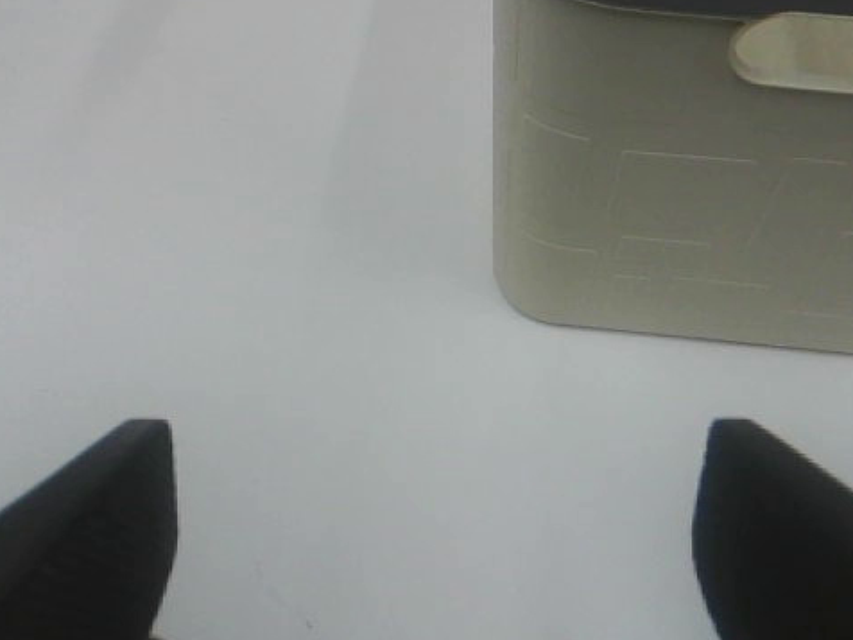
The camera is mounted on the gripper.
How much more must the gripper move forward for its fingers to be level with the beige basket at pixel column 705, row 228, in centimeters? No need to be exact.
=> 22 centimetres
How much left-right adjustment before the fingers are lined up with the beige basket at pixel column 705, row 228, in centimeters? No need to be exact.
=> right by 11 centimetres
